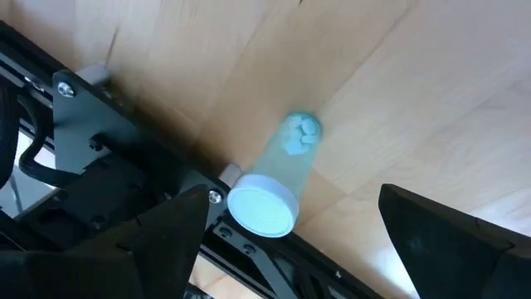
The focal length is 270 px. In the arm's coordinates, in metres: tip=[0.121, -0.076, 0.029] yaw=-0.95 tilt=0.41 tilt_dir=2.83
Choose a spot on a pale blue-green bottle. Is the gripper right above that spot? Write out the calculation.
Pale blue-green bottle: at (274, 187)
Where the gripper would land: (292, 199)
Error right in the picture ≈ -0.005 m
Error up in the picture ≈ 0.013 m
Picture right, in the arm's axes = (cos(yaw), sin(yaw)) = (cos(-0.95), sin(-0.95)) = (0.582, -0.813)
Picture up, in the arm's axes = (-sin(yaw), cos(yaw)) = (0.813, 0.582)
Move = error right * picture right + error up * picture up = -0.005 * (0.582, -0.813) + 0.013 * (0.813, 0.582) = (0.008, 0.012) m
Target = tip + move = (0.121, -0.076) + (0.008, 0.012) = (0.129, -0.064) m
Length of the move = sqrt(0.008^2 + 0.012^2) = 0.014 m
Lined up (within 0.02 m)? 0.014 < 0.02, so yes
